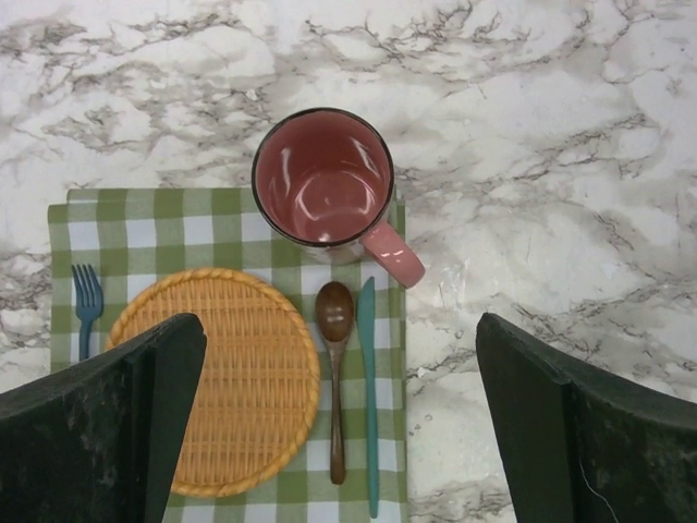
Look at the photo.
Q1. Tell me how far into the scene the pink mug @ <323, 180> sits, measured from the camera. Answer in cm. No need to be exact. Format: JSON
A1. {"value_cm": 39}

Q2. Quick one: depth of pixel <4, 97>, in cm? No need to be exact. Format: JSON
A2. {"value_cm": 43}

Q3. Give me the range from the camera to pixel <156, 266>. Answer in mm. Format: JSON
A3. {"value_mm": 406}

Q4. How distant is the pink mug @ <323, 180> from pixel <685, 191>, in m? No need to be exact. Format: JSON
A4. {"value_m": 0.31}

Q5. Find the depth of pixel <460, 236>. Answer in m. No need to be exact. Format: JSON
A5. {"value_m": 0.40}

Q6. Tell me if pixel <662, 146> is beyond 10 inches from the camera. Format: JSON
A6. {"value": true}

